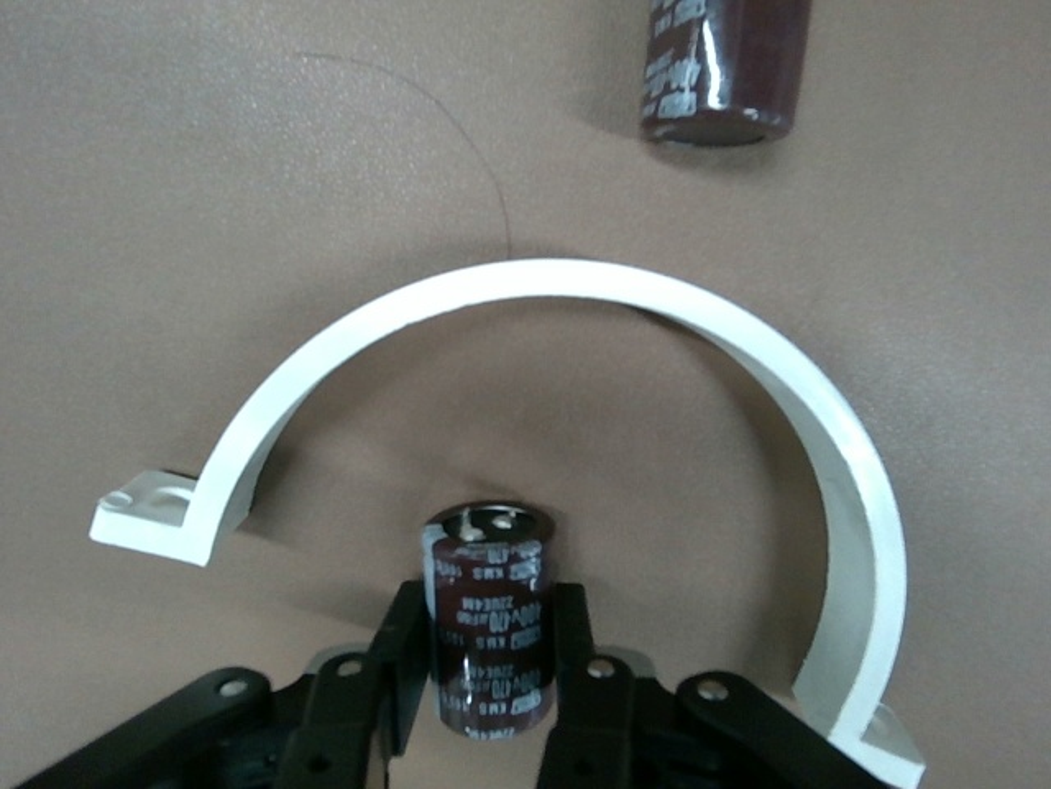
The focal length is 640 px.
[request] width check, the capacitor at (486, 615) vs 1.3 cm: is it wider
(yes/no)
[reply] Yes.
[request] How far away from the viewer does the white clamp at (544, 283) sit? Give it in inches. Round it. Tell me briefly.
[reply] From where the picture was taken, the white clamp at (544, 283) is about 5 in away.
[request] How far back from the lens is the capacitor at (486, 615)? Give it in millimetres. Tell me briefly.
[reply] The camera is separated from the capacitor at (486, 615) by 136 mm.
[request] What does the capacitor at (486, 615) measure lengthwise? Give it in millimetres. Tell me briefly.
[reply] The span of the capacitor at (486, 615) along its longest direction is 52 mm.
